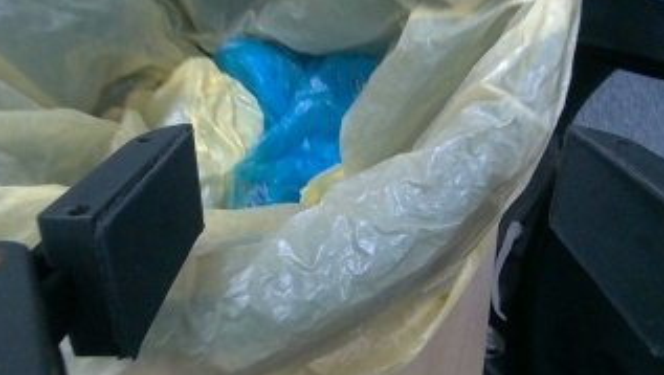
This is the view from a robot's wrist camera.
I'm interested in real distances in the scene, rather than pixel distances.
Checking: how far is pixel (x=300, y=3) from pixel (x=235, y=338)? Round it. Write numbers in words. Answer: Eight inches
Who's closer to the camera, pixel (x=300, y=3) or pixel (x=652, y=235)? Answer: Pixel (x=652, y=235)
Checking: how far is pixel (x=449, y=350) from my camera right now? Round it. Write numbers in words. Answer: Fourteen inches
